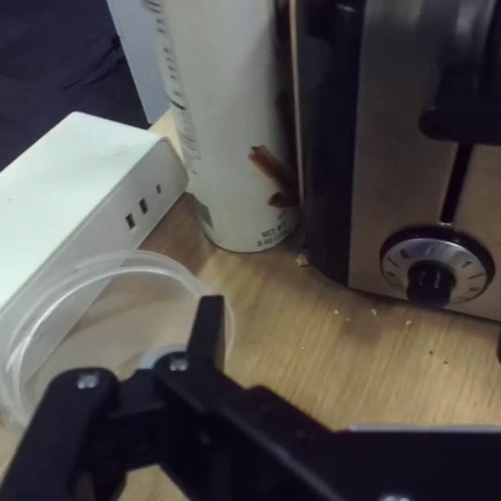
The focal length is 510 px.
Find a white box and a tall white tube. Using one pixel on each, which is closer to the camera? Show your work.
White box: at (21, 208), depth ≈ 28.0 cm
Tall white tube: at (236, 105), depth ≈ 23.7 cm
Comparison: 23.7 < 28.0
Closer: tall white tube
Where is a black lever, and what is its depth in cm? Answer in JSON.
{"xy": [479, 108], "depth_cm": 15.5}
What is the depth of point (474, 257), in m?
0.225
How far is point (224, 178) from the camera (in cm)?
27.2
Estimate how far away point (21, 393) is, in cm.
24.9
